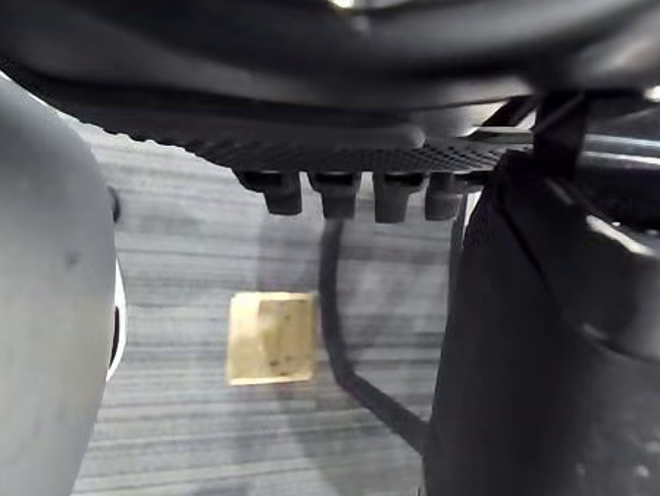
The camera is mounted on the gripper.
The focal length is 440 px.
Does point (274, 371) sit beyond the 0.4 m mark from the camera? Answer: yes
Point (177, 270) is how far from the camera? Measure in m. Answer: 0.587 m
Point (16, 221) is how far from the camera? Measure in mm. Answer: 105 mm
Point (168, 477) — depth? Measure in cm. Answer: 58.5 cm
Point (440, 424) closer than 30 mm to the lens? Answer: no
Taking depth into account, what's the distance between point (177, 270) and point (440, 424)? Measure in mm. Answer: 563 mm
